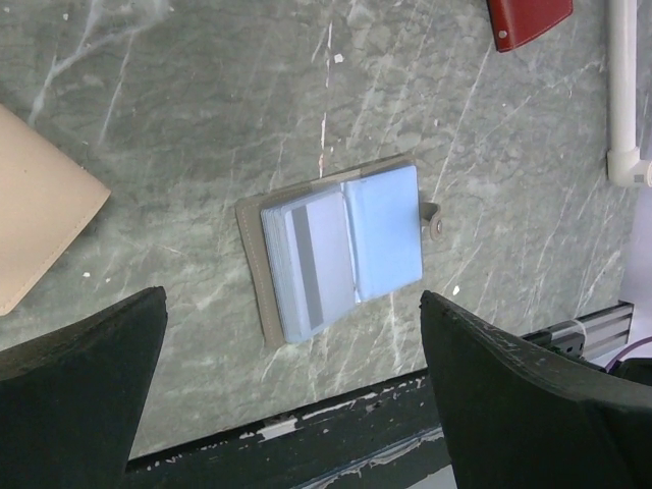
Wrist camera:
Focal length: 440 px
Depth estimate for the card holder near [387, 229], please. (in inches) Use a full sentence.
The card holder near [387, 229] lies at roughly 13.3 inches from the camera.
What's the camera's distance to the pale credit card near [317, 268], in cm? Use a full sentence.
In camera coordinates, the pale credit card near [317, 268] has a depth of 29.7 centimetres.
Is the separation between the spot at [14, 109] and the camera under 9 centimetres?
No
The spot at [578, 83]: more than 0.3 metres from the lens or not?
Yes
